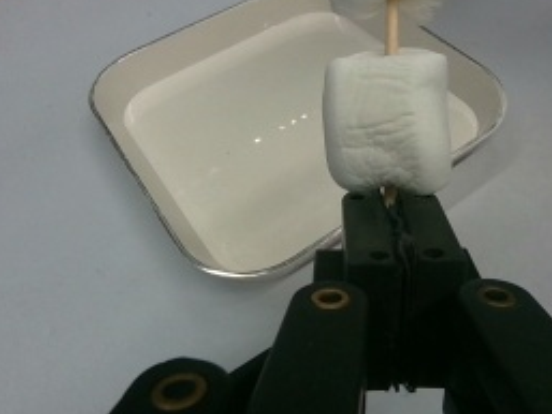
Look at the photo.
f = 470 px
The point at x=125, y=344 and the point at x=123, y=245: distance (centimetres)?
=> 4.3
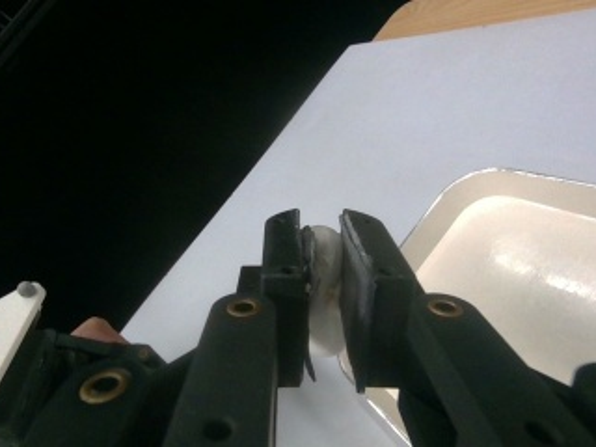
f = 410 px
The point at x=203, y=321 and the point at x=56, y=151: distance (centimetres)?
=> 70.5
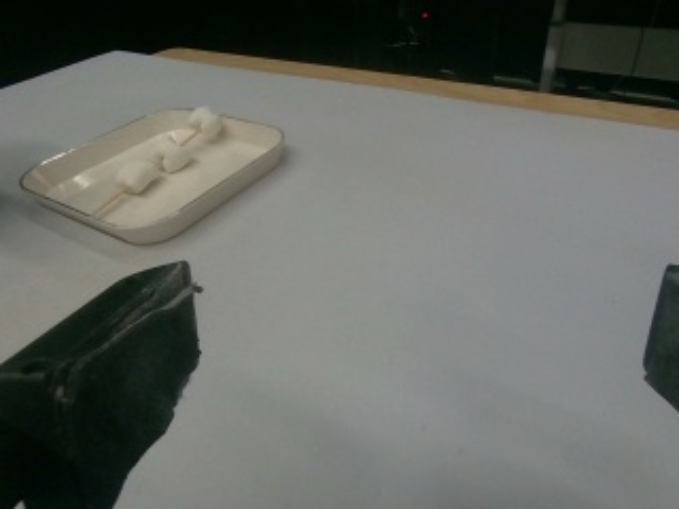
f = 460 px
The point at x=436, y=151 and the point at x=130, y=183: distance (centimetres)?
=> 22.6
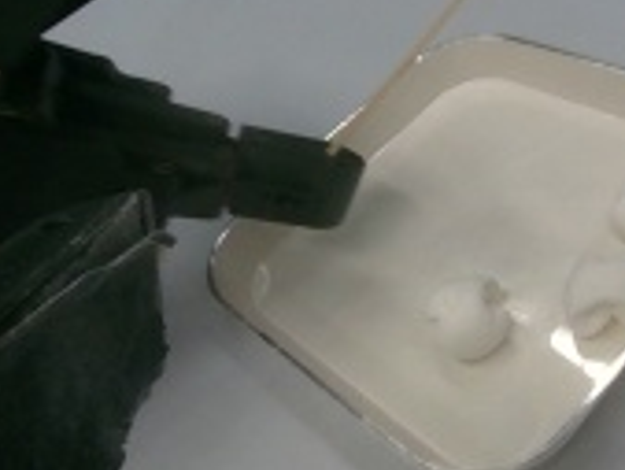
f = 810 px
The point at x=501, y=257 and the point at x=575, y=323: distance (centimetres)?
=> 4.2
